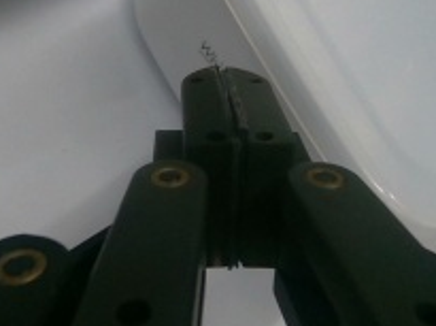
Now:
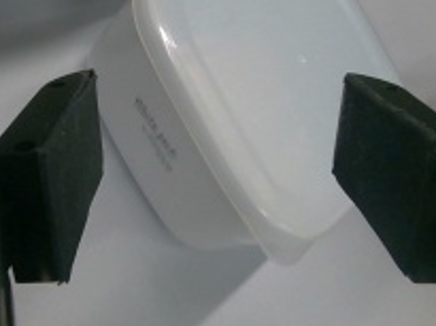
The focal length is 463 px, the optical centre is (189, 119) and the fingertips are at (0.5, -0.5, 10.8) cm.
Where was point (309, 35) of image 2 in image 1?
out of view
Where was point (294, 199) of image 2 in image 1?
[425, 172]
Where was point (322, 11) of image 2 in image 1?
out of view
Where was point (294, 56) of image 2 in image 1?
out of view
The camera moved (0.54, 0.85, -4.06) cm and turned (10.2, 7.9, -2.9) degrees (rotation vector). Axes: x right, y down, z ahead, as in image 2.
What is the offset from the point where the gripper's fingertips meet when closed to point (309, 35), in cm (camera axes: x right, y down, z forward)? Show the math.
In image 1: out of view, so can't triangulate
Estimated depth: about 19.0 cm
Right of the camera = (x - centre x) * depth / focal length = (309 - 189) * 19.0 / 463 = 4.9 cm
Down from the camera = (y - centre y) * depth / focal length = (35 - 119) * 19.0 / 463 = -3.4 cm
From the fingertips = (right, down, depth) - fingertips = (4.9, -3.4, 19.0) - (0.5, -0.5, 10.8) = (4.4, -2.9, 8.2) cm
Would closing now pinch that exact spot? no
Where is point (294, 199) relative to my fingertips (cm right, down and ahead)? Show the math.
In image 1: (425, 172)
Lens distortion: small
With the camera's turn undone = (425, 172) rotated by (-10.2, -7.9, 2.9) degrees = (352, 263)
Disparity in y = 263 - 199 = 64 px
Pixels from centre = 263 - 119 = 144 px
Depth = (focal length * move down - pixels from centre * move ahead) / disparity = (463 * 0.85 - 144 * (-4.06)) / 64 = (393.55 - (-584.64)) / 64 = 978.19 / 64 = 15.3 cm
Right of the camera = (x - centre x) * depth / focal length = (294 - 189) * 15.3 / 463 = 3.5 cm
Down from the camera = (y - centre y) * depth / focal length = (199 - 119) * 15.3 / 463 = 2.6 cm
From the fingertips = (right, down, depth) - fingertips = (3.5, 2.6, 15.3) - (0.5, -0.5, 10.8) = (3.0, 3.1, 4.5) cm
Would closing now pinch that exact spot? no
